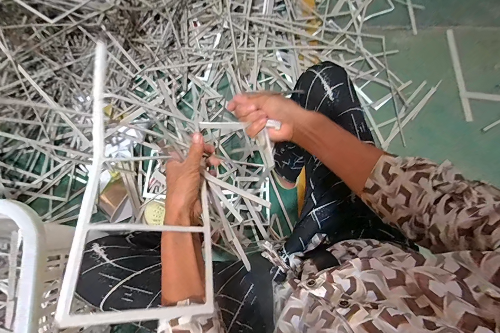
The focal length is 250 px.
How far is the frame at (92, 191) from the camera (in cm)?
35.3
